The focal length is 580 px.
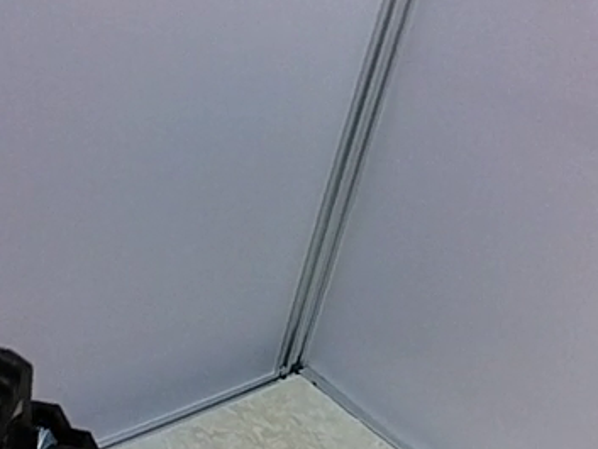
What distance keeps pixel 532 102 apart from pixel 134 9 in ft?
1.453

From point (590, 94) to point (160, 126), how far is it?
46.3 cm

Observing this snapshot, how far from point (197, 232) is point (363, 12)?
1.126 feet

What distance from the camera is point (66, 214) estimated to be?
53.2 centimetres

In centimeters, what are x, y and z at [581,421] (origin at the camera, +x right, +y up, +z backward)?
(33.9, -23.5, -60.9)

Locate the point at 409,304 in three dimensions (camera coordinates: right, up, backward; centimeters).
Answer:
(14.9, -10.8, -76.9)

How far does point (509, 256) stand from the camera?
662mm

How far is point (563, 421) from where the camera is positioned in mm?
626

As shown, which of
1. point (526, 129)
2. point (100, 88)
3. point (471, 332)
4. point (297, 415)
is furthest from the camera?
point (297, 415)

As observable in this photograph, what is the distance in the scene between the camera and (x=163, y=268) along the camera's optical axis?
2.154 feet

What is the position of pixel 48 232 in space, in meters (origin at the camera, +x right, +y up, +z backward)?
(-0.243, -0.006, -0.525)

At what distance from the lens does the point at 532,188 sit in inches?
24.93

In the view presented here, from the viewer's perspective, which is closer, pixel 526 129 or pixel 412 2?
pixel 526 129

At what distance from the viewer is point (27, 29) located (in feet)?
1.399

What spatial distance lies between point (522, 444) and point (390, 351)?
230mm

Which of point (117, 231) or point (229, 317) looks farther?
point (229, 317)

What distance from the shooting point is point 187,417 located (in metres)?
0.739

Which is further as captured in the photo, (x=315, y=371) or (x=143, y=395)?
(x=315, y=371)

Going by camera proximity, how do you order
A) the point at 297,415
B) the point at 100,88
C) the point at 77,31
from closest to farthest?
the point at 77,31 → the point at 100,88 → the point at 297,415

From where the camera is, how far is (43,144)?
484 mm

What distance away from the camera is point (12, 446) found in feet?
0.384

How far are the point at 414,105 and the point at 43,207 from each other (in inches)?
18.48
